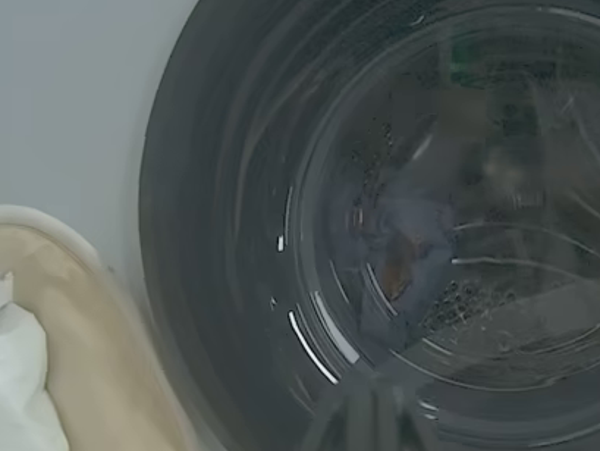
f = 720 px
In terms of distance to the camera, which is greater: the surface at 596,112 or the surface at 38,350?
The surface at 38,350.
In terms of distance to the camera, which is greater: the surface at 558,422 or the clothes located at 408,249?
The clothes located at 408,249.
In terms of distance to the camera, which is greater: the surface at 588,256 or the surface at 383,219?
The surface at 383,219.
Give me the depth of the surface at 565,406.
0.522m.
